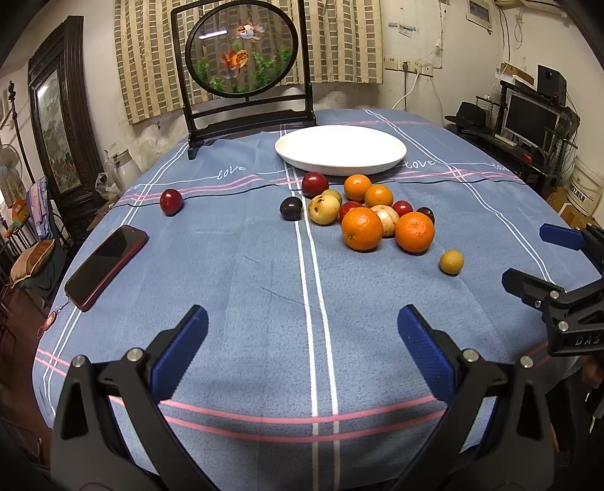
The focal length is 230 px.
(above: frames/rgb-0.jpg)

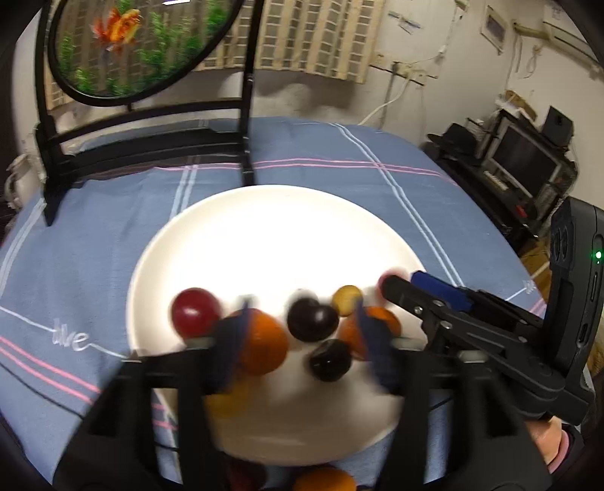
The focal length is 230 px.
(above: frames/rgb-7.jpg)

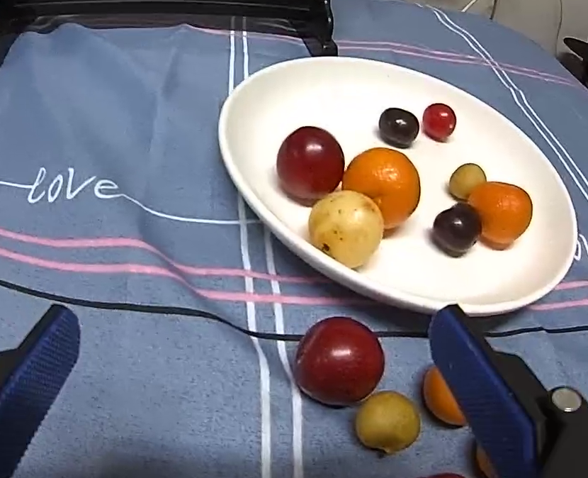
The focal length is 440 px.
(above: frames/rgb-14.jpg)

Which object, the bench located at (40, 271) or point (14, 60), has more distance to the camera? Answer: In terms of distance to the camera, between the bench located at (40, 271) and point (14, 60) the larger belongs to point (14, 60).
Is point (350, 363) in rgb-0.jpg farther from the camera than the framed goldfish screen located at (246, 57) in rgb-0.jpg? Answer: No
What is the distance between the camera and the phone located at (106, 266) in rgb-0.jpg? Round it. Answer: Relative to the camera, the phone located at (106, 266) in rgb-0.jpg sits at a depth of 0.24 m.
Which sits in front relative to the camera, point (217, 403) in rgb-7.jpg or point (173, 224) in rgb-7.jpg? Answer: In the depth comparison of point (217, 403) in rgb-7.jpg and point (173, 224) in rgb-7.jpg, the closer one is point (217, 403) in rgb-7.jpg.
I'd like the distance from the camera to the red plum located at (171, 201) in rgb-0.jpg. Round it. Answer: In camera coordinates, the red plum located at (171, 201) in rgb-0.jpg has a depth of 0.32 m.
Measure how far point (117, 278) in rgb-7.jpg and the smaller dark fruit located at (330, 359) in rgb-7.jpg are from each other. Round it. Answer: The actual distance between point (117, 278) in rgb-7.jpg and the smaller dark fruit located at (330, 359) in rgb-7.jpg is close to 0.20 m.
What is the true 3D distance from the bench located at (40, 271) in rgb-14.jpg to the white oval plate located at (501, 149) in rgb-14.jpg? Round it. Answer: The actual distance between the bench located at (40, 271) in rgb-14.jpg and the white oval plate located at (501, 149) in rgb-14.jpg is close to 0.34 m.
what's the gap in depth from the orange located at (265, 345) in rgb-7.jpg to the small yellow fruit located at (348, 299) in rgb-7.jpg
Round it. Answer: Taking the orange located at (265, 345) in rgb-7.jpg as the reference, the small yellow fruit located at (348, 299) in rgb-7.jpg is farther away by 0.05 m.
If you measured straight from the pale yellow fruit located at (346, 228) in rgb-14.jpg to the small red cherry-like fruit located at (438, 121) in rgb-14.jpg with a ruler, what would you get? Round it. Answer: The distance from the pale yellow fruit located at (346, 228) in rgb-14.jpg to the small red cherry-like fruit located at (438, 121) in rgb-14.jpg is 0.17 m.
